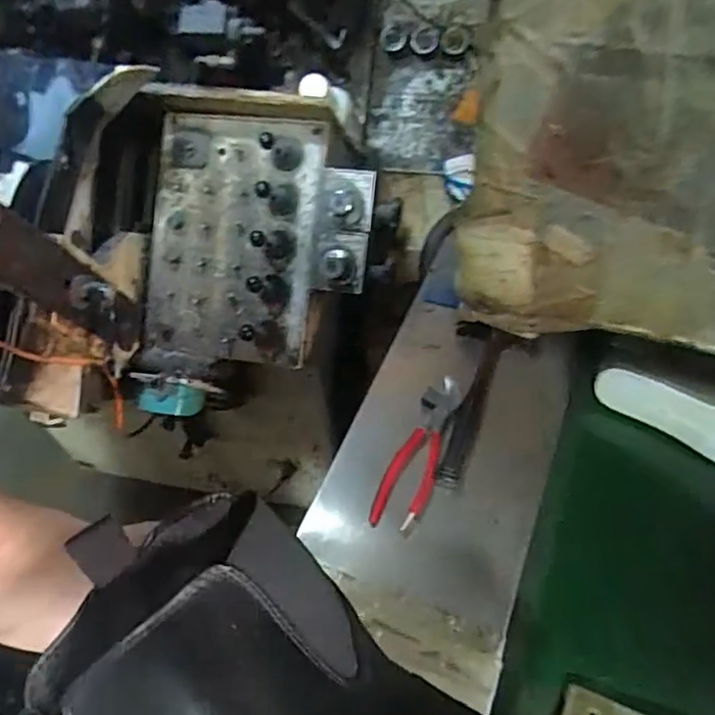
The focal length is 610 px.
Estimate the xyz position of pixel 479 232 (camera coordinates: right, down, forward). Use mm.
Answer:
(57, -58, 284)

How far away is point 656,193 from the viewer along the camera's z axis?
0.804 ft

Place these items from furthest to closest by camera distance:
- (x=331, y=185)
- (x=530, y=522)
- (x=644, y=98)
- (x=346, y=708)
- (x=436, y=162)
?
(x=436, y=162) > (x=331, y=185) > (x=530, y=522) > (x=346, y=708) > (x=644, y=98)

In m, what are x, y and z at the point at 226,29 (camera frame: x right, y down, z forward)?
(-0.174, -0.434, 0.807)

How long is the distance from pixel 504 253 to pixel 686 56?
4.18 inches

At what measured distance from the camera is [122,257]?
86.8cm

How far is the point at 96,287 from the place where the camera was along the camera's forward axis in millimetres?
723

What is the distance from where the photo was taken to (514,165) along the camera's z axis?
0.26m

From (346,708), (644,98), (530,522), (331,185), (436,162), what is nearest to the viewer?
(644,98)

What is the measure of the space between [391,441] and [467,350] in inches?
6.07

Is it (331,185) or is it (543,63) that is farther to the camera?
(331,185)

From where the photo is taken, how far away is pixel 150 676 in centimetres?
22.2

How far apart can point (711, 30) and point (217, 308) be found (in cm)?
76.0

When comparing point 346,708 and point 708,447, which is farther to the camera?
point 708,447

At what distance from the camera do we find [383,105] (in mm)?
1088

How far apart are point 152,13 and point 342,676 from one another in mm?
882

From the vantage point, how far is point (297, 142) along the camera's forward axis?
2.785 ft

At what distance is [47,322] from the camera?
0.70 metres

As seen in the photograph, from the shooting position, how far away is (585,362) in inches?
29.73

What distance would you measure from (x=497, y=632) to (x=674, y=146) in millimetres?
471

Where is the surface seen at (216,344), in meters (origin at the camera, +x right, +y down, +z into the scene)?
(-0.205, -0.018, 0.884)

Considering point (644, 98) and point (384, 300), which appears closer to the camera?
point (644, 98)

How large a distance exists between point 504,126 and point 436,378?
1.686 ft
